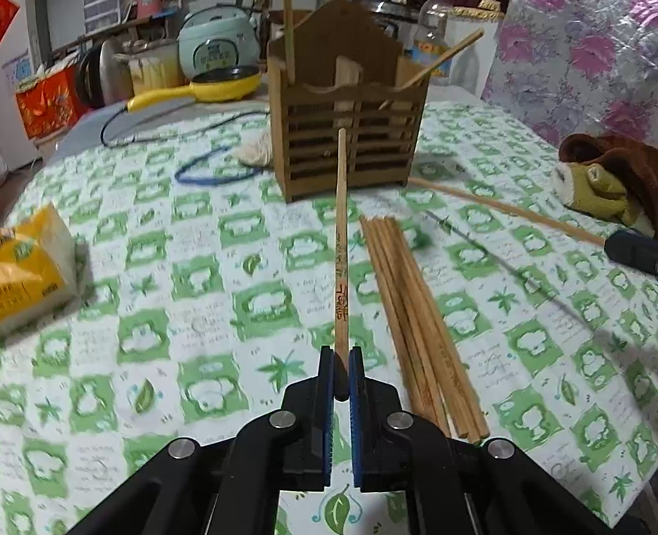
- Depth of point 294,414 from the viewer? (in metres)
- About 0.080 metres.
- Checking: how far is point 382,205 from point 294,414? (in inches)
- That's roughly 10.6 inches.
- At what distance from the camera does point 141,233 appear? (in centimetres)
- Close to 27.9 centimetres.
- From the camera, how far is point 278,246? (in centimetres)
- I'd say 27.4 centimetres.
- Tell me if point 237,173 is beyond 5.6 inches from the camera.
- Yes.
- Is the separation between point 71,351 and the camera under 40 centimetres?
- Yes.
